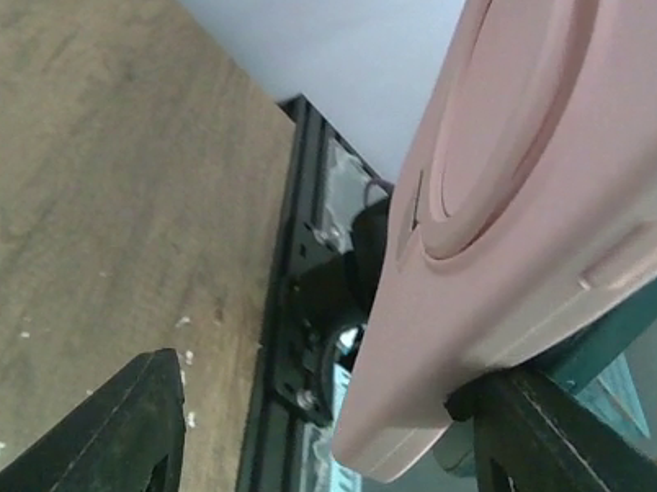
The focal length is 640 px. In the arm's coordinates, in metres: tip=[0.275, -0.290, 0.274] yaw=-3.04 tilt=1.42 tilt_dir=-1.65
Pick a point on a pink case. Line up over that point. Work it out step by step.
Pink case: pixel (639, 74)
Going straight down, the gripper lands at: (326, 385)
Error right in the image ~ -0.020 m, after correcting for the viewing angle (in raw pixels, the point is right of the landing spot)
Error up in the image ~ 0.002 m
Image right, in the arm's axes = (cos(yaw), sin(yaw)) = (cos(-3.04), sin(-3.04)) = (-0.995, -0.101)
Image up, in the arm's axes = (-sin(yaw), cos(yaw)) = (0.101, -0.995)
Move = error right * image right + error up * image up = -0.020 * (-0.995, -0.101) + 0.002 * (0.101, -0.995) = (0.020, 0.000) m
New position = tip + move = (0.275, -0.290) + (0.020, 0.000) = (0.295, -0.290) m
Distance to move = sqrt(0.020**2 + 0.000**2) = 0.02000 m
Lined up to begin with (within 0.02 m)? 0.02000 >= 0.02, so no
